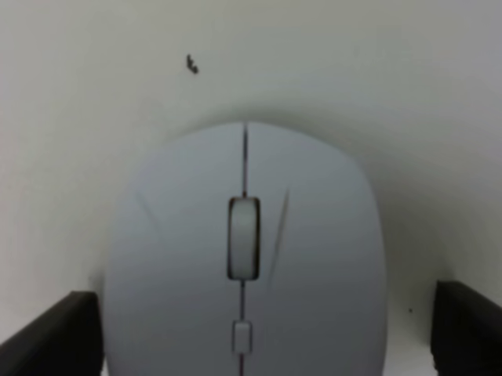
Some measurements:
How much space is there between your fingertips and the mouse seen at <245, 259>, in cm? 2.6 cm.
